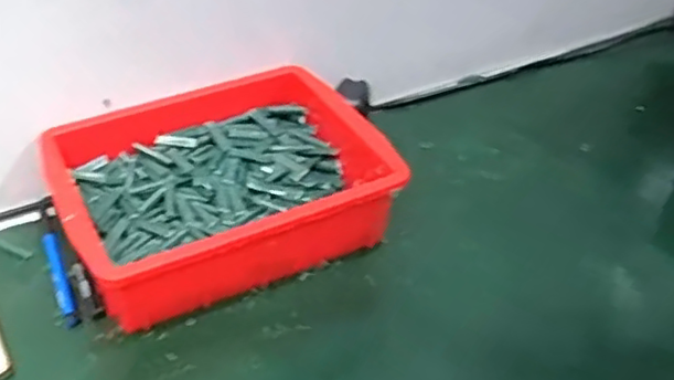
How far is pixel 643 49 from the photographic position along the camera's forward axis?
0.88 metres

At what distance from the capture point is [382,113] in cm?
73.6

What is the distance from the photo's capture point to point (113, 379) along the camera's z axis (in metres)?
0.47

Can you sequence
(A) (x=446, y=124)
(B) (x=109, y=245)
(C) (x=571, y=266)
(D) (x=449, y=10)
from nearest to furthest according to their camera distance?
(B) (x=109, y=245) → (C) (x=571, y=266) → (A) (x=446, y=124) → (D) (x=449, y=10)

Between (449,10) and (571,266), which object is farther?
(449,10)

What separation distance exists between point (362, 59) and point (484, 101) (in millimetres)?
453

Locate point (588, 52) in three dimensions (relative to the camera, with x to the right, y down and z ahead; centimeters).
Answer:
(27.5, -15.4, 85.8)

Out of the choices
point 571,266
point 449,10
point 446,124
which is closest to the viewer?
point 571,266

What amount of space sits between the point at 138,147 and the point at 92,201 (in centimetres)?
6.4

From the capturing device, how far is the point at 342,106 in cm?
60.2

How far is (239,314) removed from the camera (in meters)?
0.52

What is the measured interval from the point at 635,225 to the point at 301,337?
1.050 feet

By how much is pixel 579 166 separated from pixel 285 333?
339mm

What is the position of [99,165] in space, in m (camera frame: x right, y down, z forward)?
(-0.200, -0.021, 0.580)

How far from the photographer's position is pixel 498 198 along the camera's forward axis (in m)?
0.66

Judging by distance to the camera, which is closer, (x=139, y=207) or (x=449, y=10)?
(x=139, y=207)

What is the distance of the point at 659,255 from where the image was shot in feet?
2.05

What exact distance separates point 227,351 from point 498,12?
0.75m

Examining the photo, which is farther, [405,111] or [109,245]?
[405,111]

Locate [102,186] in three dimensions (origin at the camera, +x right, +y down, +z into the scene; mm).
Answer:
(-195, -3, 571)

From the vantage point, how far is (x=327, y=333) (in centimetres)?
51.5

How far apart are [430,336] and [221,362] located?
0.15 meters

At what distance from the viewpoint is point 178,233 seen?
0.55 meters
